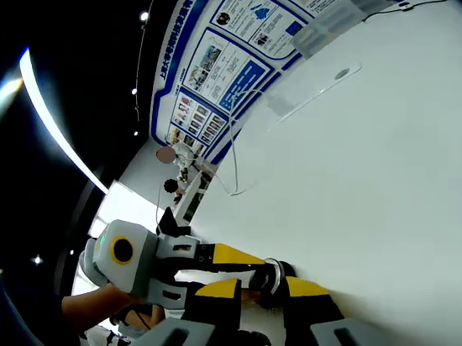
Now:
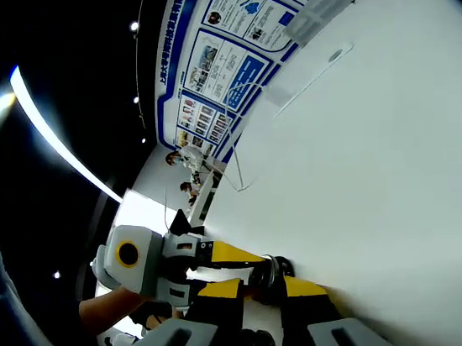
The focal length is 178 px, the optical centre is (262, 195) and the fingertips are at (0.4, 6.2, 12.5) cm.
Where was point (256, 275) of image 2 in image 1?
[258, 278]
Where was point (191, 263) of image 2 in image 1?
[189, 263]
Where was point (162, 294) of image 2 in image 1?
[153, 296]
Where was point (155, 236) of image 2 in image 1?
[151, 235]
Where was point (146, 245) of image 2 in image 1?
[141, 244]
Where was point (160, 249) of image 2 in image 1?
[154, 249]
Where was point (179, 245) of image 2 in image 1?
[175, 247]
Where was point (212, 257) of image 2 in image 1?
[214, 259]
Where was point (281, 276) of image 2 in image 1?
[283, 279]
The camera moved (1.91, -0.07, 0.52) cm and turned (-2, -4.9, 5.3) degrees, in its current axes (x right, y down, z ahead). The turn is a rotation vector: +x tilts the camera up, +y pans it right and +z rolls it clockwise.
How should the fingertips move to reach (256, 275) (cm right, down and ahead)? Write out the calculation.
In image 1: (258, 278)
Lens distortion: small
With the camera's turn undone = (258, 278) rotated by (2, 4.9, -5.3) degrees = (280, 270)
Disparity in x = 280 - 256 = 24 px
Pixels from centre = 280 - 262 = 18 px
Depth = (focal length · move right - pixels from centre · move ahead) / disparity = (178 · 1.91 - 18 · 0.52) / 24 = (339.98 - 9.36) / 24 = 330.62 / 24 = 13.8 cm
Right of the camera ≈ -0.5 cm
Down from the camera ≈ 6.6 cm
From the fingertips = (right, down, depth) - fingertips = (-0.5, 6.6, 13.8) - (0.4, 6.2, 12.5) = (-0.9, 0.4, 1.3) cm
Between the fingers? maybe
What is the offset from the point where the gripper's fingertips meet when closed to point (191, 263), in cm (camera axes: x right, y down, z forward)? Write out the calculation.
In image 1: (189, 263)
Lens distortion: large, but it has little effect on this depth
With the camera's turn undone = (189, 263) rotated by (2, 4.9, -5.3) degrees = (213, 260)
Disparity in x = 213 - 191 = 22 px
Pixels from centre = 213 - 262 = -49 px
Depth = (focal length · move right - pixels from centre · move ahead) / disparity = (178 · 1.91 - (-49) · 0.52) / 22 = (339.98 - (-25.48)) / 22 = 365.46 / 22 = 16.6 cm
Right of the camera ≈ -7.3 cm
Down from the camera ≈ 7.0 cm
From the fingertips = (right, down, depth) - fingertips = (-7.3, 7.0, 16.6) - (0.4, 6.2, 12.5) = (-7.7, 0.8, 4.1) cm
Between the fingers? no
